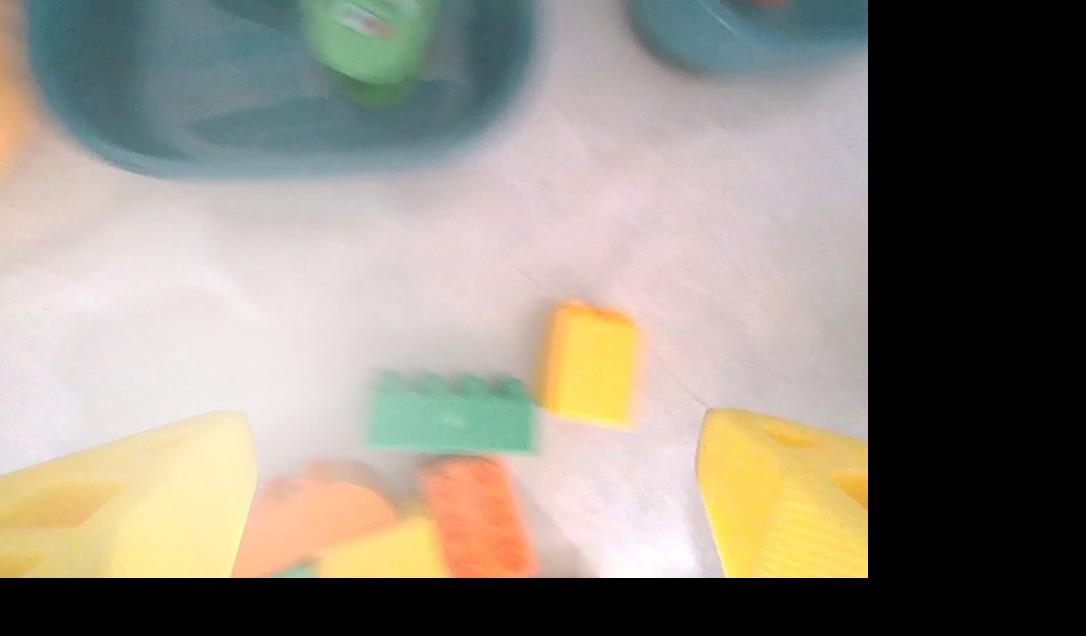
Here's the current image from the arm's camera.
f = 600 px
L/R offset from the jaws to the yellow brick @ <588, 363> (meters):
right 0.04
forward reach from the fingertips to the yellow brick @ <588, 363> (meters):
0.11
